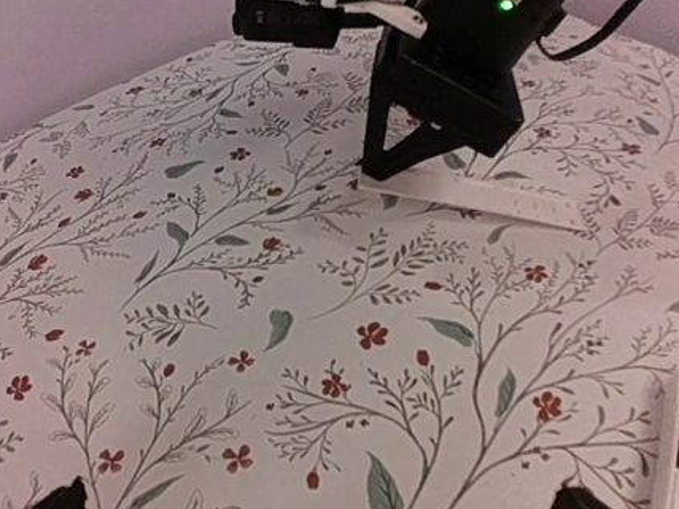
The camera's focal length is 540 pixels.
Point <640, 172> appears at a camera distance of 37 centimeters.
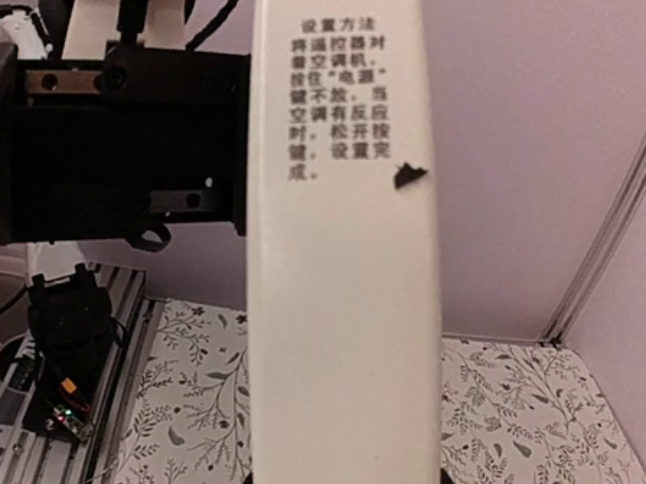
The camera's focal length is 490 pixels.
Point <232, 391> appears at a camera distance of 57 centimeters.
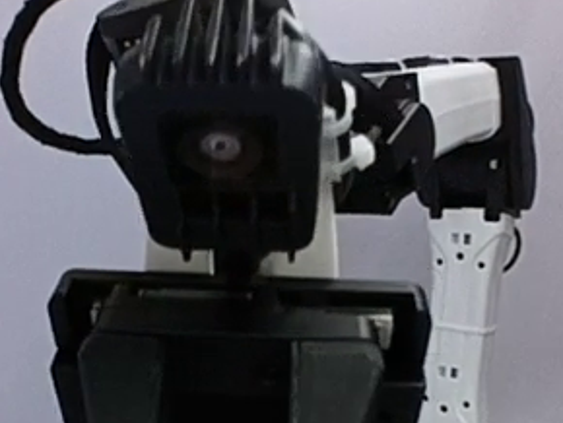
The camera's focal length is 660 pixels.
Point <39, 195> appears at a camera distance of 73 centimeters.
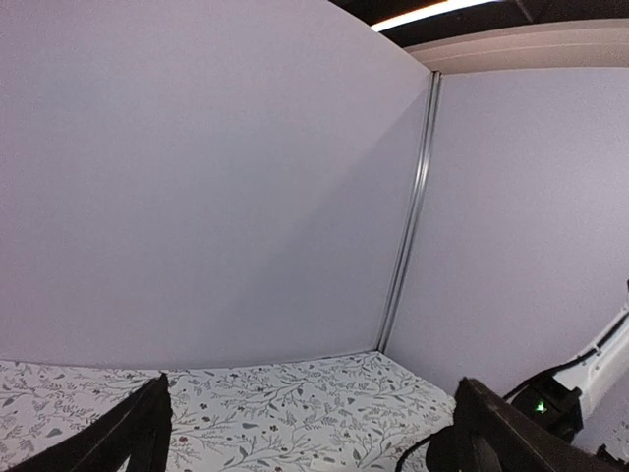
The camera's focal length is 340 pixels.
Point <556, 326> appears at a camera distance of 63 centimeters.
